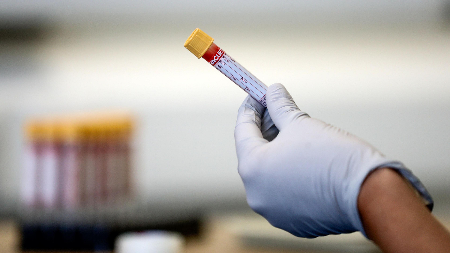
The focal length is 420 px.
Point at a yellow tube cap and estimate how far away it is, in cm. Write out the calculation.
Position in the image: (198, 43)
Edge pixels: (191, 52), (206, 34)
Span in pixels = sqrt((206 - 191)**2 + (52 - 34)**2) = 23 px
Actual span ~ 1.6 cm
Depth = focal length * actual span / span in pixels = 420 * 1.6 / 23 = 29.2 cm
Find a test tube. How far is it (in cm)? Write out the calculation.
Position in the image: (226, 64)
Edge pixels: (191, 35), (266, 104)
Span in pixels = sqrt((266 - 191)**2 + (104 - 35)**2) = 102 px
Actual span ~ 7.1 cm
Depth = focal length * actual span / span in pixels = 420 * 7.1 / 102 = 29.2 cm
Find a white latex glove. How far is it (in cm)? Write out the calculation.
Position in the image: (304, 167)
Edge pixels: (236, 125), (430, 208)
Span in pixels = sqrt((430 - 236)**2 + (208 - 125)**2) = 211 px
Actual span ~ 13.0 cm
Depth = focal length * actual span / span in pixels = 420 * 13.0 / 211 = 25.9 cm
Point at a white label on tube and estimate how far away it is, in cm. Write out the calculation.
Position in the image: (241, 77)
Edge pixels: (217, 53), (266, 103)
Span in pixels = sqrt((266 - 217)**2 + (103 - 53)**2) = 70 px
Actual span ~ 5.0 cm
Depth = focal length * actual span / span in pixels = 420 * 5.0 / 70 = 30.0 cm
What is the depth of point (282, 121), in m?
0.293
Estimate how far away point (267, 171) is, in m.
0.264
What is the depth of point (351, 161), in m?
0.243
